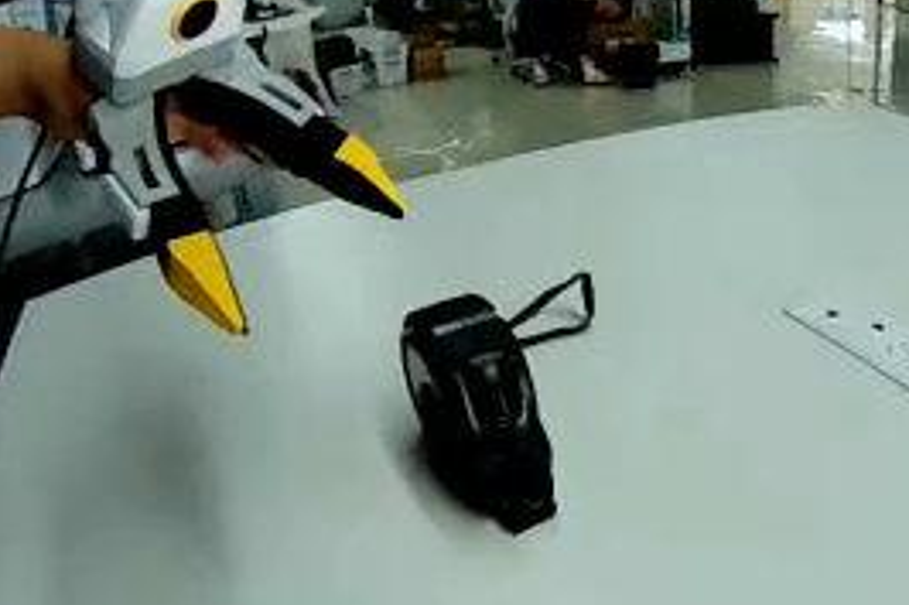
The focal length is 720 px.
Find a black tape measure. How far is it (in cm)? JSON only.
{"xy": [466, 374], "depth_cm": 31.2}
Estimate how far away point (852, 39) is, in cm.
489.9
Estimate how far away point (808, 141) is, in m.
0.84
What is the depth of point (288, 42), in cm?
388.2
